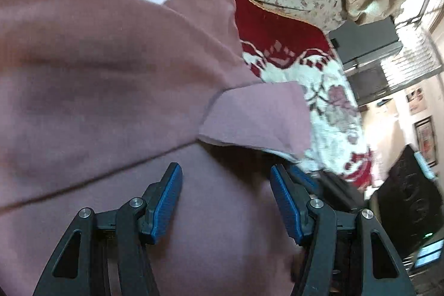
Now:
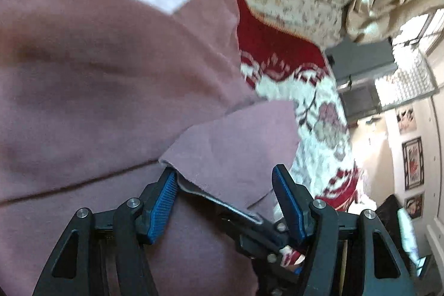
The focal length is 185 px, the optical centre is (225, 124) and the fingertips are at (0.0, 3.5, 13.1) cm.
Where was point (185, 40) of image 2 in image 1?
[182, 30]
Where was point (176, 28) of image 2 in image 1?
[170, 19]
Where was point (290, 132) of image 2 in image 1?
[300, 118]
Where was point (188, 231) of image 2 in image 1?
[195, 229]
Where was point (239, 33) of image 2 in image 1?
[238, 21]
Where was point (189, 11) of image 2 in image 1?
[182, 1]
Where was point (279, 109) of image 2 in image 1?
[286, 94]
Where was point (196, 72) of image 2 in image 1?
[197, 63]
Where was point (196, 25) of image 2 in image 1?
[191, 15]
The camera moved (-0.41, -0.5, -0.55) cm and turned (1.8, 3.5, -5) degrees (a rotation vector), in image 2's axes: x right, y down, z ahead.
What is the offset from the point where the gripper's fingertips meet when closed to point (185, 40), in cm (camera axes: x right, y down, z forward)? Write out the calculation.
Same point in image 1: (182, 30)
Lens distortion: too large to triangulate
Depth ~ 13.6 cm
Right of the camera ~ -3.2 cm
Down from the camera ~ -6.8 cm
Offset = (right, down, depth) - fingertips = (-3.2, -6.8, 13.6) - (0.0, 3.5, 13.1) = (-3.2, -10.3, 0.5) cm
Is that point where the fingertips would close? no
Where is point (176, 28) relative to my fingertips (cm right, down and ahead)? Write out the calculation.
Same point in image 1: (170, 19)
Lens distortion: too large to triangulate
Depth ~ 12.3 cm
Right of the camera ~ -3.7 cm
Down from the camera ~ -7.2 cm
Offset = (right, down, depth) - fingertips = (-3.7, -7.2, 12.3) - (0.0, 3.5, 13.1) = (-3.7, -10.7, -0.8) cm
Is that point where the fingertips would close? no
